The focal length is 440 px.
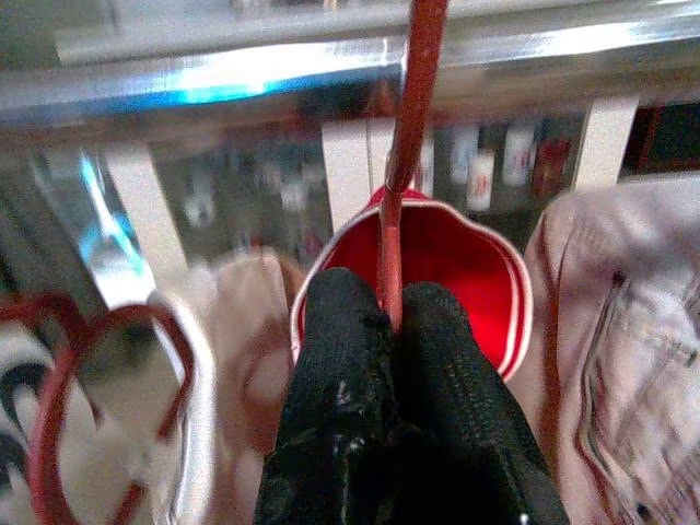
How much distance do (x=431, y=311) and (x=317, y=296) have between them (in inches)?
0.85

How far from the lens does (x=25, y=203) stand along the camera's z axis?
0.965 metres

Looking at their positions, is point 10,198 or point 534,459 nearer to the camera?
point 534,459

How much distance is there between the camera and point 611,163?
648mm

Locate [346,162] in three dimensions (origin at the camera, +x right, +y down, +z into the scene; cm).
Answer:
(-0.4, -13.7, 63.2)

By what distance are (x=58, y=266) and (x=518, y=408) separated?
1.187 m

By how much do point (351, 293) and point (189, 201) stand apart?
0.773 metres

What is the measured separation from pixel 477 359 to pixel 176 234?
2.543 feet

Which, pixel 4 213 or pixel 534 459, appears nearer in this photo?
pixel 534 459

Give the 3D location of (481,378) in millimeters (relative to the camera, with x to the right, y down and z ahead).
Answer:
(20, 18, 65)

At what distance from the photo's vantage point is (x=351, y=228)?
143 millimetres

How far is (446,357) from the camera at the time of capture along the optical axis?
0.068m

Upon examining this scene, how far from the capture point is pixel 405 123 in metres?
0.080

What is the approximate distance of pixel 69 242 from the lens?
103.9 cm

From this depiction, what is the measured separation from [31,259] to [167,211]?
0.451m

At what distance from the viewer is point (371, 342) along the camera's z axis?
0.067 metres

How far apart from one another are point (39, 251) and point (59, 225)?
0.243 feet

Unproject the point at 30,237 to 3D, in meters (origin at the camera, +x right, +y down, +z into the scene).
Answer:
(-0.702, -0.044, 0.964)

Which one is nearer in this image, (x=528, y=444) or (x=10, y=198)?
(x=528, y=444)

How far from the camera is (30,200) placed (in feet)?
3.203

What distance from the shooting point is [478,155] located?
2.488 ft
